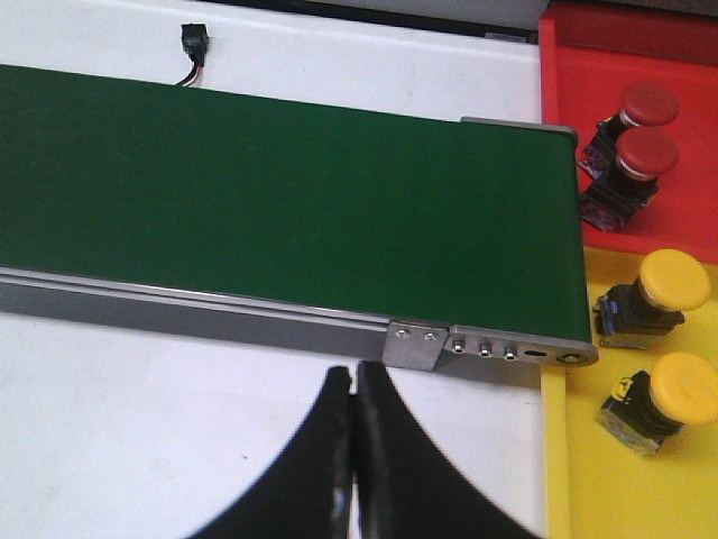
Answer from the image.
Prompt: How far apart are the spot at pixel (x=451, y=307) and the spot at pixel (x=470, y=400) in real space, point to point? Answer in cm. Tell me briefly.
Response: The distance from the spot at pixel (x=451, y=307) to the spot at pixel (x=470, y=400) is 8.0 cm.

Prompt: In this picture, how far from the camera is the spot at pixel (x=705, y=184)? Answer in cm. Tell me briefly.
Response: From the viewpoint of this photo, the spot at pixel (x=705, y=184) is 43.9 cm away.

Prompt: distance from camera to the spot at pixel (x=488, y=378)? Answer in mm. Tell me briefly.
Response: Measured from the camera, the spot at pixel (x=488, y=378) is 359 mm away.

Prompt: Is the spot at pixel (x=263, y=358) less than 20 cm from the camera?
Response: No

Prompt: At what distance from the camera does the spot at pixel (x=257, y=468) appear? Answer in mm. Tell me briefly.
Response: In this image, the depth of the spot at pixel (x=257, y=468) is roughly 329 mm.

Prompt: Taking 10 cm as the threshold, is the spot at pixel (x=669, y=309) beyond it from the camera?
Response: Yes

